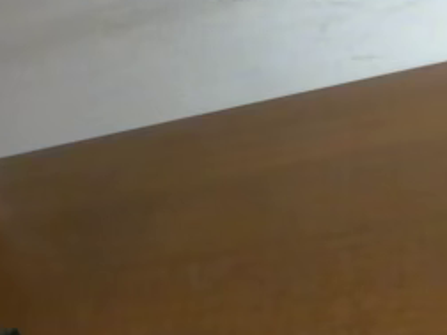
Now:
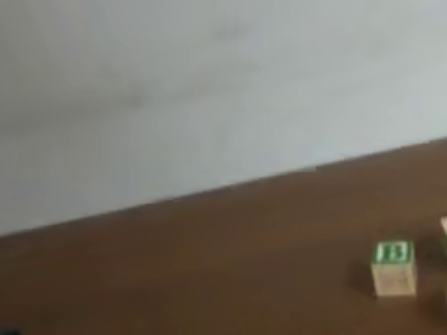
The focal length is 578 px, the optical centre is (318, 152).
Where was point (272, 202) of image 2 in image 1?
[374, 102]
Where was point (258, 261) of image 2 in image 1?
[359, 156]
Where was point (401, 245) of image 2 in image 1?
out of view
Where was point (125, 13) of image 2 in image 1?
out of view
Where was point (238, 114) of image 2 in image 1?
[340, 8]
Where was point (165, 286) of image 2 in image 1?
[264, 178]
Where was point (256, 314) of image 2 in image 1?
[357, 205]
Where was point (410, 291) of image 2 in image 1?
out of view
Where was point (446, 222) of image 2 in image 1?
out of view
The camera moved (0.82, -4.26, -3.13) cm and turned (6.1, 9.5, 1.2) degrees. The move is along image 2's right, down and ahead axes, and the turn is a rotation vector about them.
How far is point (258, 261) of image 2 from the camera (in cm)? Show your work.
Same point in image 1: (359, 156)
Lens distortion: small
With the camera's turn undone = (359, 156) rotated by (-6.1, -9.5, -1.2) degrees = (264, 218)
Shift in y = 218 - 261 = -43 px
Pixels from centre = 218 - 152 = 66 px
Depth = (focal length * move down - pixels from centre * move ahead) / shift = (578 * (-4.26) - 66 * (-3.13)) / (-43) = (-2462.28 - (-206.58)) / (-43) = -2255.7 / (-43) = 52.5 cm
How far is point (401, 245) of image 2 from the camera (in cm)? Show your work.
Same point in image 1: out of view, so can't triangulate
Depth by eye ~ 44.4 cm
